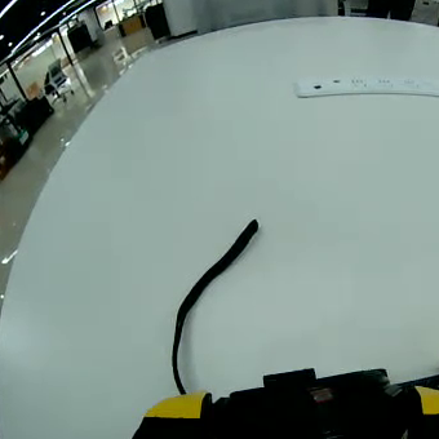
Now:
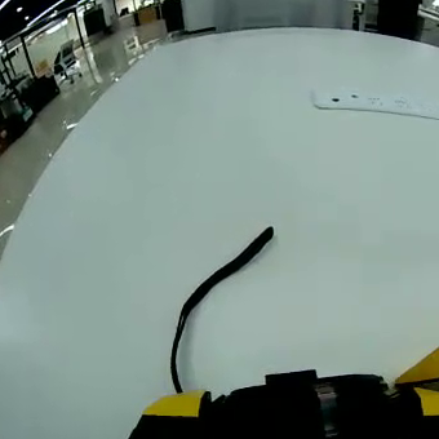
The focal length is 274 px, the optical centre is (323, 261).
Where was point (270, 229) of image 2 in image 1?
[254, 221]
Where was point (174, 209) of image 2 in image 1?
[166, 214]
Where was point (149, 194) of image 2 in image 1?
[141, 202]
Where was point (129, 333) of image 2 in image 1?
[131, 339]
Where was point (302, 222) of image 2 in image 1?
[291, 214]
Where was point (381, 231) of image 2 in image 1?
[372, 216]
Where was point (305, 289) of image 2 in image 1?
[296, 282]
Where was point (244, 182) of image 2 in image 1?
[232, 180]
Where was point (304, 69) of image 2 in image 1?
[287, 60]
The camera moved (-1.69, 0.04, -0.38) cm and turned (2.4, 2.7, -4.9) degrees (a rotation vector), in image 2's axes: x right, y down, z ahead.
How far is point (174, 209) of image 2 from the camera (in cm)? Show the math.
Match in image 1: (166, 214)
Lens distortion: too large to triangulate
Depth ~ 22.3 cm
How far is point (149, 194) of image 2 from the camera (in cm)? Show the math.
Match in image 1: (141, 202)
Lens distortion: too large to triangulate
Depth ~ 23.1 cm
